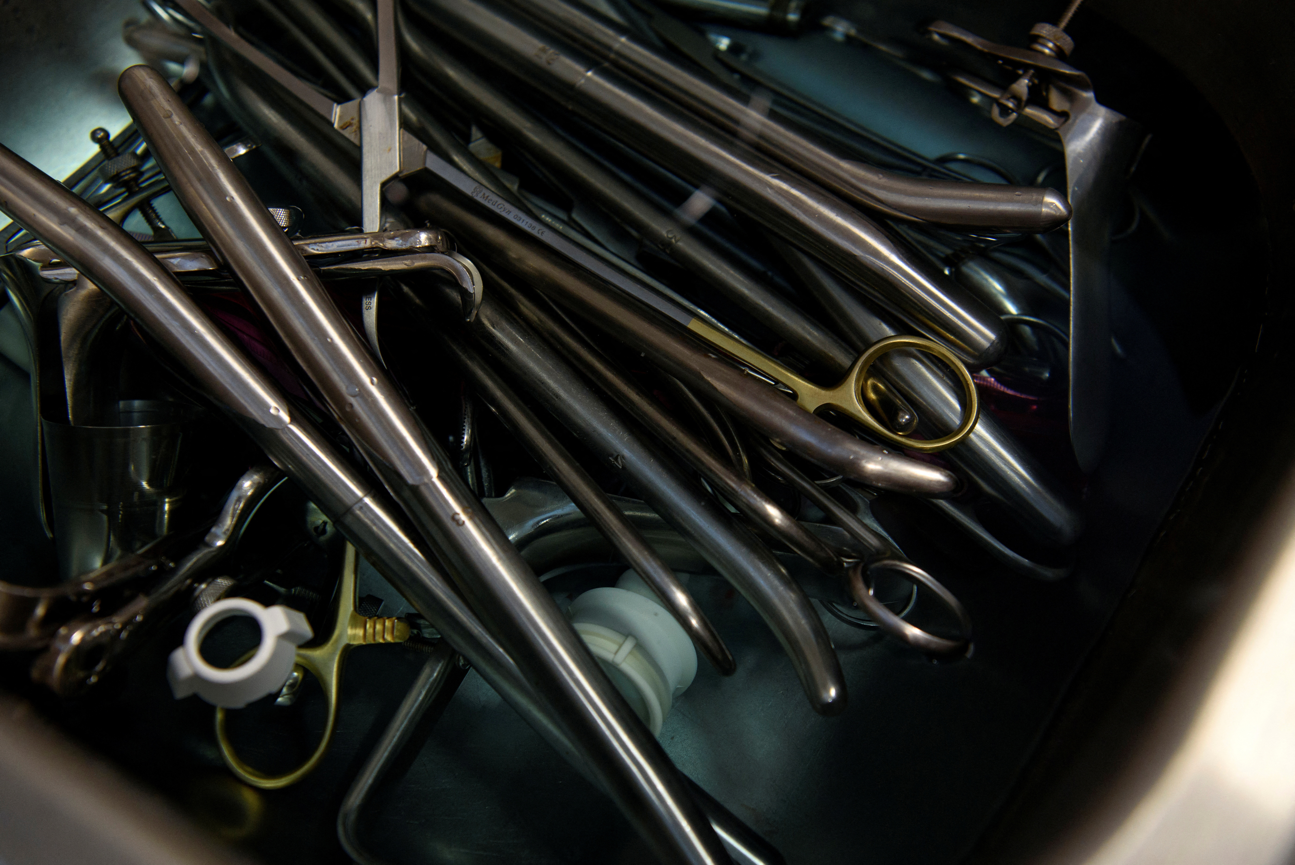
Would you mind estimating how wide the stainless steel surgical instrument located at (674, 344) is in centimetres? Answer in a sentence. -> The breadth of the stainless steel surgical instrument located at (674, 344) is about 1.4 cm.
Which object lies further away from the lens, the metal cup or the white plastic ring located at (247, 672)? Answer in a sentence. -> In terms of distance to the camera, between the metal cup and the white plastic ring located at (247, 672) the larger belongs to the metal cup.
Estimate the metal cup's real width, not how big it looks in the image. Use centimetres. Answer in a sentence. -> The metal cup has a width of 4.2 cm.
Give your best guess for how wide the thin metal rod located at (667, 494) is. Use centimetres. Answer in a sentence. -> The estimated width of the thin metal rod located at (667, 494) is 1.2 cm.
How long is the white plastic ring located at (247, 672), measured along its longest visible side in centimetres? Answer in a sentence. -> The estimate for the length of the white plastic ring located at (247, 672) is 3.3 cm.
